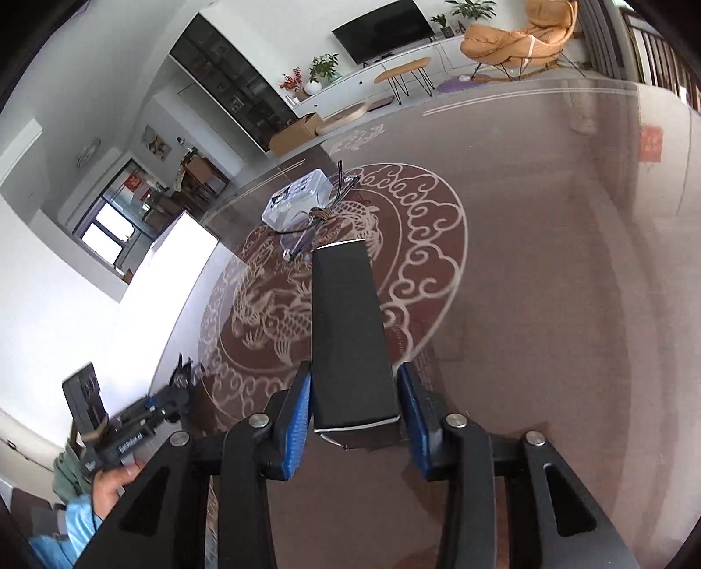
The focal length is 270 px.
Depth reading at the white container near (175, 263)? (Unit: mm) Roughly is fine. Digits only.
429
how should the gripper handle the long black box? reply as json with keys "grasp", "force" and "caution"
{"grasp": "pinch it by its two long sides", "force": "gentle but firm", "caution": "don't squeeze hard enough to dent it"}
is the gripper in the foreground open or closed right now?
it's partly open, with its jaws on either side of something.
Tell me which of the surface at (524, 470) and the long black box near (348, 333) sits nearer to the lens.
surface at (524, 470)
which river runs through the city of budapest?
the danube runs through budapest.
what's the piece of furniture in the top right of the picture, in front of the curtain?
it's a tan lounge chair with thin metal legs.
